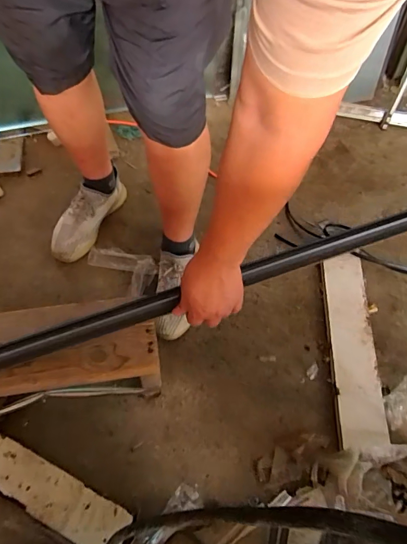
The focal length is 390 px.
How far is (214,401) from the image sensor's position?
907 millimetres

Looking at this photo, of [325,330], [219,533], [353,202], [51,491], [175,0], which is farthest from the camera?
[353,202]

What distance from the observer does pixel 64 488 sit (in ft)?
2.54

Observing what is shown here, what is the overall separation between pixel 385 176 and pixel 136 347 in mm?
1030

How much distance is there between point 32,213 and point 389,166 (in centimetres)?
113.5

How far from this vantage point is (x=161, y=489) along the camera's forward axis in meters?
0.80

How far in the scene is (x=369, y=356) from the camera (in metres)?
0.95

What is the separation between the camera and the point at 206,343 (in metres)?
0.96

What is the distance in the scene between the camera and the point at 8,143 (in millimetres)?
1153

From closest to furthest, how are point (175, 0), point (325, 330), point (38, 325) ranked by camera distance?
point (175, 0), point (38, 325), point (325, 330)

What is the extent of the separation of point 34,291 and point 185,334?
404mm

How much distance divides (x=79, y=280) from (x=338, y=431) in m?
0.70

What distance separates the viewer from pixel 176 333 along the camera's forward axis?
0.94 m

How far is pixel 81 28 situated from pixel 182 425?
2.614 feet

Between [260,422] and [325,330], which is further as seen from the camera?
[325,330]

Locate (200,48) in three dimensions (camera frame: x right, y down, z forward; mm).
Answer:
(-5, -313, 533)

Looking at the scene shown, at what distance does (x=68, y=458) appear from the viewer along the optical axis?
0.82 m

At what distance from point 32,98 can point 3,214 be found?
53.6cm

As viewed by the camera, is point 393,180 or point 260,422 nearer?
point 260,422

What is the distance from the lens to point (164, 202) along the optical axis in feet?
2.69

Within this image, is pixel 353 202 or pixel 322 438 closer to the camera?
pixel 322 438

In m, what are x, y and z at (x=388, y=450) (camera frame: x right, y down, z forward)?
(0.381, 0.368, 0.853)

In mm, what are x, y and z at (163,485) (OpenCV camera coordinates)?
(-81, 427, 809)
